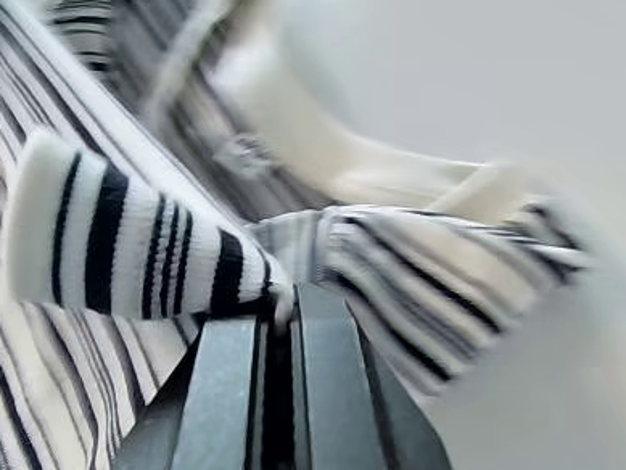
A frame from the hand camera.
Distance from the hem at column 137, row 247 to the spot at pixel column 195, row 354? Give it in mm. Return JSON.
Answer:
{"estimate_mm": 19}
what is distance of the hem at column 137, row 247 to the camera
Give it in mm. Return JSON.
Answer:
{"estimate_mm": 74}
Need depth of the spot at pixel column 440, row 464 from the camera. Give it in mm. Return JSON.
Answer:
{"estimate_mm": 59}
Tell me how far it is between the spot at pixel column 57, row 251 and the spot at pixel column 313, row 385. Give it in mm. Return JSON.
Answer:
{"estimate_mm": 44}
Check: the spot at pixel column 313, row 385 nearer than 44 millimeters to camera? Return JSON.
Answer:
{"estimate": false}
